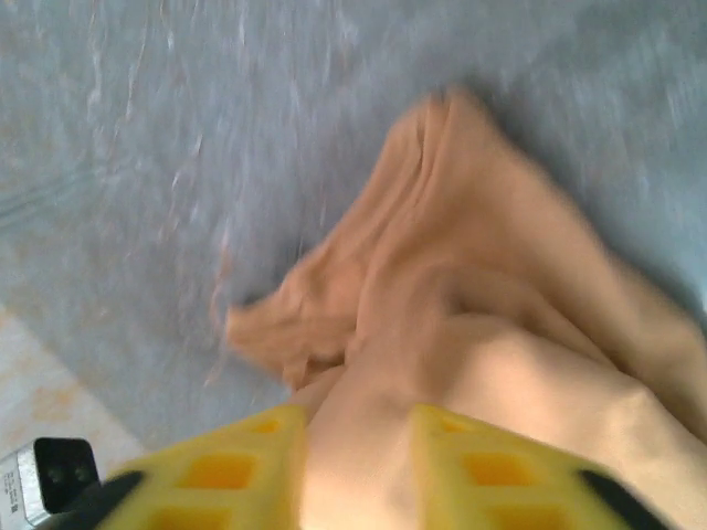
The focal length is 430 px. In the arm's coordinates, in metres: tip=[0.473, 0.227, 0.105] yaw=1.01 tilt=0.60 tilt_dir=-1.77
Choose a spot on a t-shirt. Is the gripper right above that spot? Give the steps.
T-shirt: at (497, 332)
Where the gripper would land: (479, 254)
Error right in the picture ≈ 0.015 m
Error up in the picture ≈ -0.016 m
Picture right, in the arm's axes = (cos(yaw), sin(yaw)) = (cos(1.01), sin(1.01)) = (0.532, 0.847)
Picture up, in the arm's axes = (-sin(yaw), cos(yaw)) = (-0.847, 0.532)
Move = error right · picture right + error up · picture up = 0.015 · (0.532, 0.847) + (-0.016) · (-0.847, 0.532) = (0.022, 0.004) m
New position = tip + move = (0.473, 0.227) + (0.022, 0.004) = (0.495, 0.231) m
Length of the move = √(0.022² + 0.004²) = 0.022 m
Lined up (within 0.02 m)? 0.022 ≥ 0.02, so no
